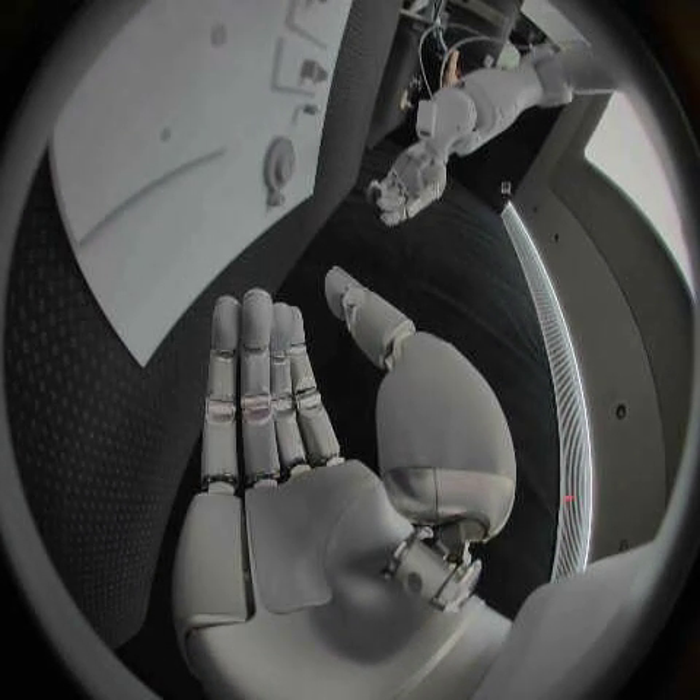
> For the spot at (309, 148) and the spot at (254, 193), which is farther from the camera?
spot at (309, 148)
> I need to know which is nearer the camera, the spot at (206, 196) or the spot at (267, 194).
spot at (206, 196)
> Work out how far the spot at (175, 356) is from the camera's viewpoint. Report lengths in millimetres. Digits only.
178
> What's the length of the vector from the spot at (248, 203) to the spot at (267, 194), in millimetres? Digits only.
41
> How far from the spot at (309, 148) is the spot at (218, 239), in millimetres? Digits only.
218
> Based on this photo, what's the distance between the spot at (254, 193) and the spot at (175, 356), in millimetres? Digits only.
187
